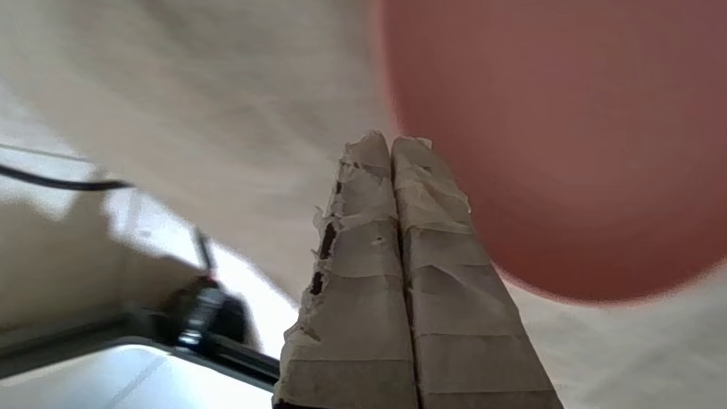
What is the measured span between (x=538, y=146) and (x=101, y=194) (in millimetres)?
516

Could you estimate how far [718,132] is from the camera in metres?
0.213

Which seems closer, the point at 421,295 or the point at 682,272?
the point at 421,295

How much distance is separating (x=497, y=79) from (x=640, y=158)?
0.067 metres

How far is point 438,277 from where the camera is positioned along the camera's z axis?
98mm

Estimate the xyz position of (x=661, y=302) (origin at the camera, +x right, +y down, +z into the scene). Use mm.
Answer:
(116, 38, 230)

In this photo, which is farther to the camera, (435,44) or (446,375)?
(435,44)

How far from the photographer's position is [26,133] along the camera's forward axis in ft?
1.792

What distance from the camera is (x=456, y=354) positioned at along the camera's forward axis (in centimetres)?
8.6

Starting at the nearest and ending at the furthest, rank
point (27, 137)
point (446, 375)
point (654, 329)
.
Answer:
point (446, 375)
point (654, 329)
point (27, 137)

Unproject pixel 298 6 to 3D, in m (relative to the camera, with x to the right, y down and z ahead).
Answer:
(-0.018, -0.055, 0.158)

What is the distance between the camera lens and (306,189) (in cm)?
18.6

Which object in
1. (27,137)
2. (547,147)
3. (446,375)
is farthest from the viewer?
(27,137)

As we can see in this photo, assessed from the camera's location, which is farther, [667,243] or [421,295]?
[667,243]

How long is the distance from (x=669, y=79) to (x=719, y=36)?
0.081 feet

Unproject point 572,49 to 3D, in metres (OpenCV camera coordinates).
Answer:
(0.067, -0.050, 0.187)

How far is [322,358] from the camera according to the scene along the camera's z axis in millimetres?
82

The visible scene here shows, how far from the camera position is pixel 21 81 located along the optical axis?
6.27 inches

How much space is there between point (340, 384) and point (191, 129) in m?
0.114

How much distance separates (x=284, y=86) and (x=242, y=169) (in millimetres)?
31

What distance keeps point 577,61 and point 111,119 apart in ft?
0.479

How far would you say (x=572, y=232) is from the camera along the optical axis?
0.662 feet

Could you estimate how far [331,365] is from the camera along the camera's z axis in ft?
0.269
